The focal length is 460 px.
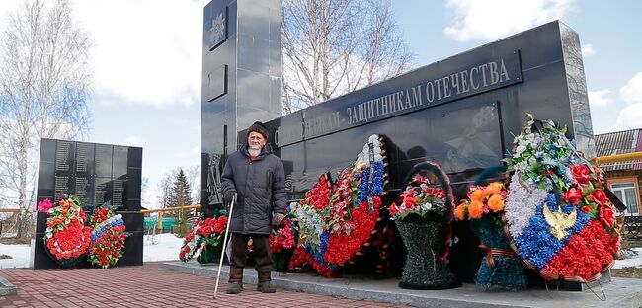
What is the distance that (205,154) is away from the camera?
9555 mm

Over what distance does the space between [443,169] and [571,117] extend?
132 centimetres

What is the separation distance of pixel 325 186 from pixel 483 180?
1.97 m

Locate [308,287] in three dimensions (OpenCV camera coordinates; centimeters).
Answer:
(-13, 139, 475)

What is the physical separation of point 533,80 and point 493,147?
27.1 inches

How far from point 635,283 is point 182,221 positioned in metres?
15.3

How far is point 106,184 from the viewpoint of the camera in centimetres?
964

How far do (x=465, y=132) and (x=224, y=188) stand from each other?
256 cm

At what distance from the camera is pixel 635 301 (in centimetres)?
318

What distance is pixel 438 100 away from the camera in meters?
4.83

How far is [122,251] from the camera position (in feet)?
30.5

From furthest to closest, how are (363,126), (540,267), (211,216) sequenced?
(211,216) → (363,126) → (540,267)

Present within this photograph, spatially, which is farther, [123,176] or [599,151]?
[599,151]

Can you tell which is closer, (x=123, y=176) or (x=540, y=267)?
(x=540, y=267)

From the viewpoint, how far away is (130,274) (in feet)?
24.0

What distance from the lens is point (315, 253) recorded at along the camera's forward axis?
16.9ft

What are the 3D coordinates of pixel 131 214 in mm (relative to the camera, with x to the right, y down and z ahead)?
(-3981, 1279, 9617)

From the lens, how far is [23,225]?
651 inches

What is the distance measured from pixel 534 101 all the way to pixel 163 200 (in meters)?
58.3

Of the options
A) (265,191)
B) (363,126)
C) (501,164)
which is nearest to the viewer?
(501,164)

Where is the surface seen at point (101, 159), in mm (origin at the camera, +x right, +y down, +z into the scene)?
(-4667, 115, 9703)

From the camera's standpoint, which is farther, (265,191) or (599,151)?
(599,151)

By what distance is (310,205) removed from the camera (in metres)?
5.43
